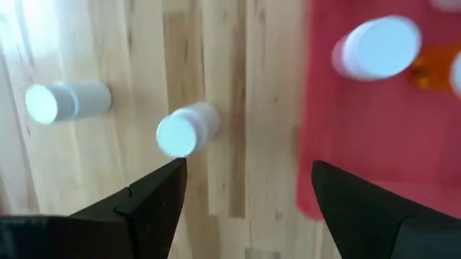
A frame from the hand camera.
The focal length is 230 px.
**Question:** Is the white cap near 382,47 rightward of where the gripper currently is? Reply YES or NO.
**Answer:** YES

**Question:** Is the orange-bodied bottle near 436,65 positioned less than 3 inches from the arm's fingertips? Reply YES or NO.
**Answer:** NO

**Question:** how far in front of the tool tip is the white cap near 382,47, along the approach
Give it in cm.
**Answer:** 5.6

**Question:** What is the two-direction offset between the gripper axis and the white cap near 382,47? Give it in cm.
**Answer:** 8.3 right; 5.6 up

